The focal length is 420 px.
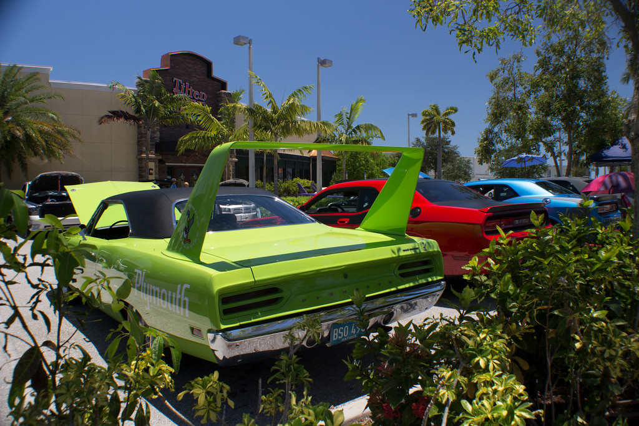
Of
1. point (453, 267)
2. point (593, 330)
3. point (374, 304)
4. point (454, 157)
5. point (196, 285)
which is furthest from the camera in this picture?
point (454, 157)

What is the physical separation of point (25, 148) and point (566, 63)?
24110mm

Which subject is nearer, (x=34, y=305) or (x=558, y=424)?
(x=34, y=305)

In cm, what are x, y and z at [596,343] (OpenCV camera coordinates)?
(110, 52, 167)

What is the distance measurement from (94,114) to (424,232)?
24.6 m

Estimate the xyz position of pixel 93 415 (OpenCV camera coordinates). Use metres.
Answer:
(-0.72, 0.65, 1.35)

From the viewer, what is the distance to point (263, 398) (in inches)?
66.0

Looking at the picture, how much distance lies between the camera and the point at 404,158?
362 centimetres

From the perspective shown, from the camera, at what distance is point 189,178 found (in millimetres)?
27656

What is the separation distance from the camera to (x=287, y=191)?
26.5 meters

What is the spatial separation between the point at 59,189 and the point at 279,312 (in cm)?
1499

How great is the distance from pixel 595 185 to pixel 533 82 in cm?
1152

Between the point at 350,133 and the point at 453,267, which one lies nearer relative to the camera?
the point at 453,267

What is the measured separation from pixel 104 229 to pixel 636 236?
5.10 metres

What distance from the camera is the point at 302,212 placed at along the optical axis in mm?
4266

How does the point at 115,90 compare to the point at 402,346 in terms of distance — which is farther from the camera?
the point at 115,90

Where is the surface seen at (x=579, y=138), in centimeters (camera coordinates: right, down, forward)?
(1046, -299, 1697)

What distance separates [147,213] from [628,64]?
6353 mm

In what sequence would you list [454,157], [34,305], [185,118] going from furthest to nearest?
[454,157] → [185,118] → [34,305]

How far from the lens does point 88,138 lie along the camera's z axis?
24297mm

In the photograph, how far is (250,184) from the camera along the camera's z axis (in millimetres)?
18781

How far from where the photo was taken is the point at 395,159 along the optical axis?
46.1m

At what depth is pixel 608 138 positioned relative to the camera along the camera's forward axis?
55.5 feet
